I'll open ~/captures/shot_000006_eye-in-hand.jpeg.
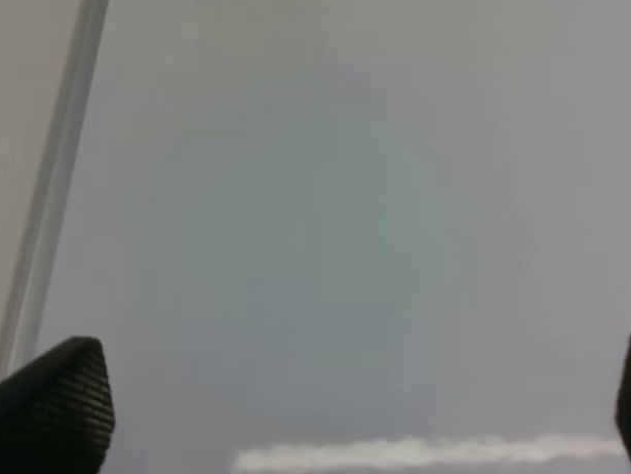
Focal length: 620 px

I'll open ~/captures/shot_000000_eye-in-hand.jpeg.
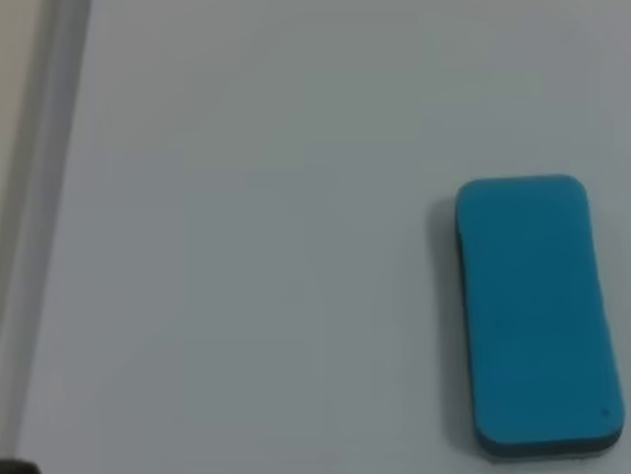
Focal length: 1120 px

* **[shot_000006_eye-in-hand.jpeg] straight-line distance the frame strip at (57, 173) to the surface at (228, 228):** 0.125 meters
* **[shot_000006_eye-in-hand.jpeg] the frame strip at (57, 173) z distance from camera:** 0.429 meters
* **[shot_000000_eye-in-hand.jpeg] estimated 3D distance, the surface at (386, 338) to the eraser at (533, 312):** 0.056 meters
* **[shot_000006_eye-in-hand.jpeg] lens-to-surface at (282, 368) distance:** 0.376 meters
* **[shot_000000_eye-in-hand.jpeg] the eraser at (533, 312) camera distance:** 0.380 meters
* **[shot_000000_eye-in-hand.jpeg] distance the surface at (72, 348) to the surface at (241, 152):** 0.098 meters
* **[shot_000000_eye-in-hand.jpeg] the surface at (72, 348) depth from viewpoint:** 0.421 meters
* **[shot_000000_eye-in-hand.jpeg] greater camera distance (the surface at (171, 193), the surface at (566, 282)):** the surface at (171, 193)
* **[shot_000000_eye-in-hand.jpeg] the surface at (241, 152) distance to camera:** 0.448 meters
